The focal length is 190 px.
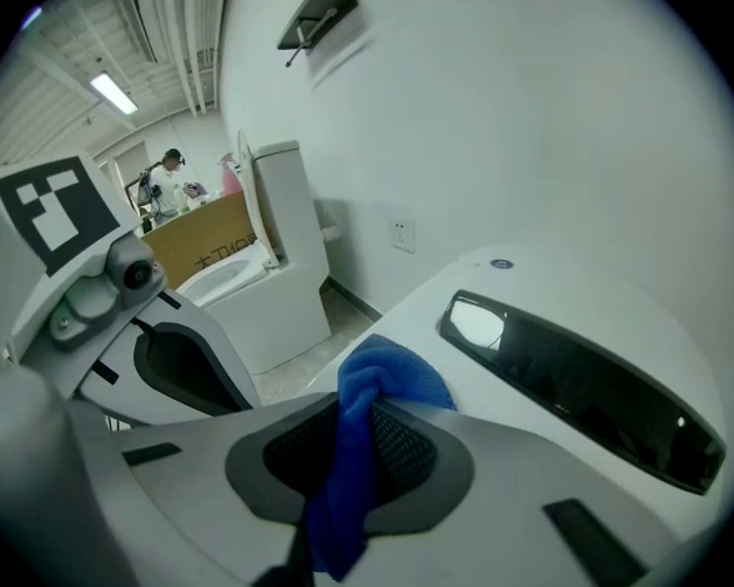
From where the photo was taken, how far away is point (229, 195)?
0.630 m

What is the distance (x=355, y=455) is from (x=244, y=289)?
55.1 centimetres

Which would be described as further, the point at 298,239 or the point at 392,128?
the point at 298,239

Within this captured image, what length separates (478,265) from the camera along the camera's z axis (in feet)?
0.567

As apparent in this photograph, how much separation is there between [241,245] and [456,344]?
0.913 metres

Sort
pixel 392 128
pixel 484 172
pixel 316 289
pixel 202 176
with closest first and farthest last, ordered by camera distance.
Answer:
pixel 484 172, pixel 392 128, pixel 316 289, pixel 202 176

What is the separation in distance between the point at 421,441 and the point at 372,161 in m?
0.544

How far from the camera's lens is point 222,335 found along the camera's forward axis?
0.369 ft

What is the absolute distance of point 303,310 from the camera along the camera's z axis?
0.655 metres

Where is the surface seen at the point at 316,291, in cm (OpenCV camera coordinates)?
(-17.8, -0.7, 65.2)

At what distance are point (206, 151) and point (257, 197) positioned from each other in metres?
4.146

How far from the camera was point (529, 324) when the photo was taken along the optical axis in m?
0.104

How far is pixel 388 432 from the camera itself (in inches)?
2.93

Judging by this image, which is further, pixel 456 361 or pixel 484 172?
pixel 484 172

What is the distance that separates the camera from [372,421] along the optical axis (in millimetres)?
88

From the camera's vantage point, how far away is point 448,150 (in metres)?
0.281

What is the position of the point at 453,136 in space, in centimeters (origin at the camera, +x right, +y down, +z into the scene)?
(15.1, -27.0, 26.0)

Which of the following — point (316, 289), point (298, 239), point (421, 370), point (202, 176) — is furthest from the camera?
point (202, 176)

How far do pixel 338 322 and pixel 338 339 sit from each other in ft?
0.322

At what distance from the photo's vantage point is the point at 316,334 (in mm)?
753

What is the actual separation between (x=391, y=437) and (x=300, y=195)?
0.561 metres

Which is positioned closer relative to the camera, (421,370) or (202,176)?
(421,370)

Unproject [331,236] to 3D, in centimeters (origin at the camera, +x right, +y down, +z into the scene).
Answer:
(-14.3, -23.3, 74.6)
